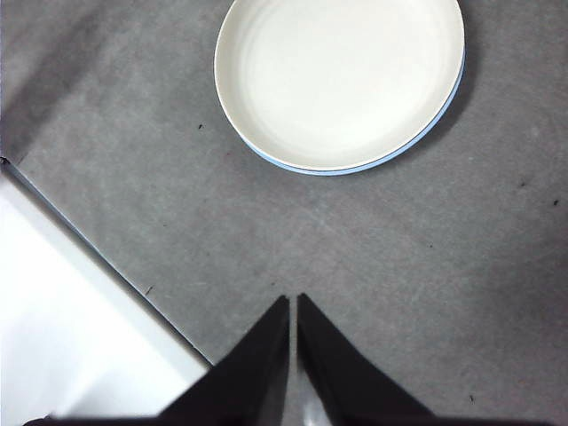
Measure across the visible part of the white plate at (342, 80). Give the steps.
True size ≈ 19.7 cm
Opposite edges: (216, 87), (458, 87)
Size in the image = 458 - 216 = 242 px
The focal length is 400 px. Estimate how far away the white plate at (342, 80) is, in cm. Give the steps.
Depth = focal length * true size / size in the image = 400 * 19.7 / 242 = 32.6 cm
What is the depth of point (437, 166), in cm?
31.4
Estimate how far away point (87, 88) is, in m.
0.435
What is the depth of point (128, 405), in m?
0.335
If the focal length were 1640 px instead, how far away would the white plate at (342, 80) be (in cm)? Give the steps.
Depth = focal length * true size / size in the image = 1640 * 19.7 / 242 = 133.5 cm
